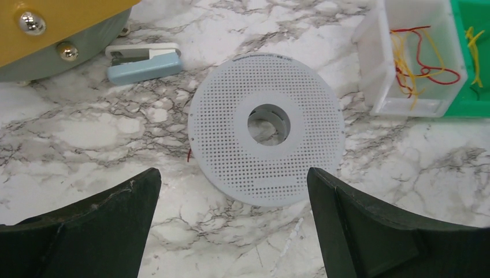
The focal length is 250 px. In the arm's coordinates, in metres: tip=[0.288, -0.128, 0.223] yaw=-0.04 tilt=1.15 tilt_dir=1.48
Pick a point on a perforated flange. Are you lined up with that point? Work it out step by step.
Perforated flange: pixel (262, 86)
Spot straight below the gripper: (224, 192)
Gap right in the picture ≈ 0.046 m
Gap up in the picture ≈ 0.133 m
Picture right, in the arm's axes = (cos(yaw), sin(yaw)) = (cos(-0.04), sin(-0.04)) = (0.999, -0.040)
Picture up, in the arm's axes = (-sin(yaw), cos(yaw)) = (0.040, 0.999)
Move = gap right * picture right + gap up * picture up = 0.046 * (0.999, -0.040) + 0.133 * (0.040, 0.999) = (0.051, 0.131) m
Target = tip + move = (0.288, -0.128) + (0.051, 0.131) = (0.339, 0.003) m
Length of the move = sqrt(0.051^2 + 0.131^2) = 0.141 m
Lined up (within 0.02 m)? 0.141 >= 0.02, so no
